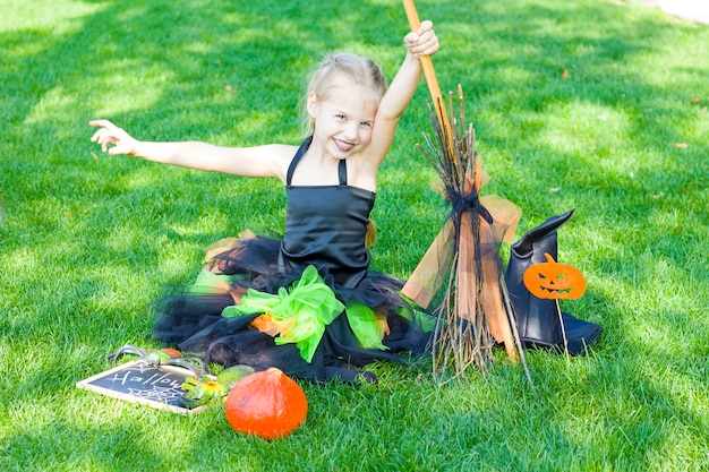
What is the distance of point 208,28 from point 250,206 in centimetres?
427

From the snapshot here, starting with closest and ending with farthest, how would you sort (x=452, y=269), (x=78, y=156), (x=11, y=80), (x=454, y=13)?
(x=452, y=269) < (x=78, y=156) < (x=11, y=80) < (x=454, y=13)

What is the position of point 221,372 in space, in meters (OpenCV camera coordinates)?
(-0.48, 0.49, 3.08)

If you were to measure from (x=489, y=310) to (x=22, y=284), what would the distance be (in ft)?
6.89

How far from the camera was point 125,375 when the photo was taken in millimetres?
3061

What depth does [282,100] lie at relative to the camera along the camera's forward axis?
21.7 ft

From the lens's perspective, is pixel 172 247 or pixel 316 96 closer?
pixel 316 96

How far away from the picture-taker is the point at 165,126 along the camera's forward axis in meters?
6.10

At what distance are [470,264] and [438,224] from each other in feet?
4.89

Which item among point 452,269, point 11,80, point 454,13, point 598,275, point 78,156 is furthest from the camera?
point 454,13

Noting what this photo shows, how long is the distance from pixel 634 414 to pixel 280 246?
5.30ft

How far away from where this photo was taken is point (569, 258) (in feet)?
13.1

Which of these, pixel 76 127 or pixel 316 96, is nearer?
pixel 316 96

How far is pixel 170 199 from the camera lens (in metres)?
4.90

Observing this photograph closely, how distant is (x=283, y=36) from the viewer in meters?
8.16

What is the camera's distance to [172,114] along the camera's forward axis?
20.9ft

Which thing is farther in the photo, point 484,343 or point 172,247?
point 172,247

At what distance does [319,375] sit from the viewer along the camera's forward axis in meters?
3.06

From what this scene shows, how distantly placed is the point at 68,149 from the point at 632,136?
12.2ft

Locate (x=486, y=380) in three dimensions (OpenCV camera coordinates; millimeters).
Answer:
(460, 506, 2980)

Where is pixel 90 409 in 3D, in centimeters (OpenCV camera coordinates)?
(-88, 58, 285)

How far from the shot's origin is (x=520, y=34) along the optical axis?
8156 mm

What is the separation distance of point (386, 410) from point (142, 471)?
80 cm
